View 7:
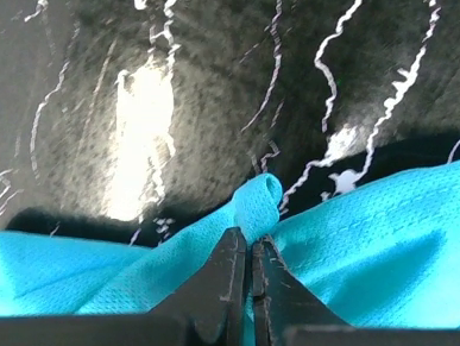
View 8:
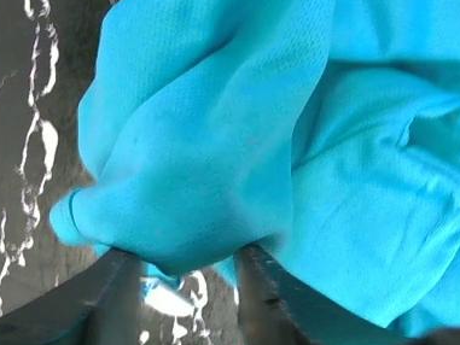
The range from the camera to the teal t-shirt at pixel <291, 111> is 0.143 m.
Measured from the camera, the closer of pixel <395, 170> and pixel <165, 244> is pixel <165, 244>.
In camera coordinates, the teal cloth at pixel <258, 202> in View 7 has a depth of 0.143 m.
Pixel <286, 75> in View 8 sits 0.140 m from the camera.
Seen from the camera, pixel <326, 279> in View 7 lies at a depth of 0.148 m.
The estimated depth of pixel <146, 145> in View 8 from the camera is 0.134 m.
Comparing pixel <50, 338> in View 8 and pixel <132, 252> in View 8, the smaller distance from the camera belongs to pixel <50, 338> in View 8.
